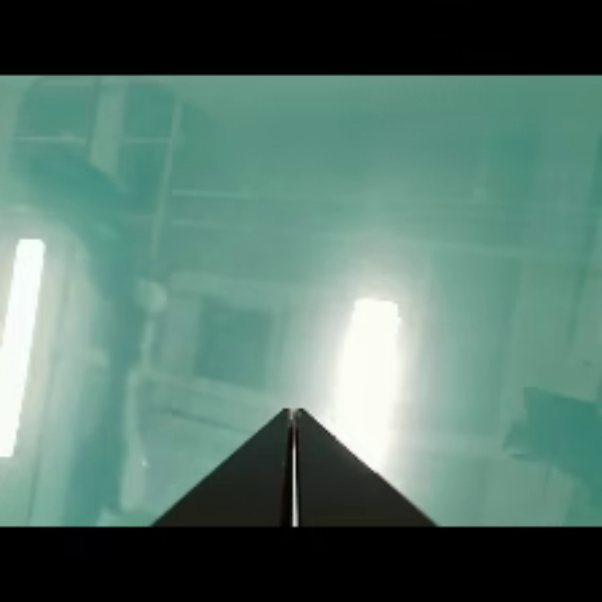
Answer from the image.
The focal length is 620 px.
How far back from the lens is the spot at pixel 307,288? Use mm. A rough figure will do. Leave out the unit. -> 424
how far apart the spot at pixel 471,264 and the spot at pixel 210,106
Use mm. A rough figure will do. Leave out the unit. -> 241
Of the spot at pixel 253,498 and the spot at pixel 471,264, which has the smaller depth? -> spot at pixel 253,498
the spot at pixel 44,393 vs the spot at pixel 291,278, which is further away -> spot at pixel 44,393
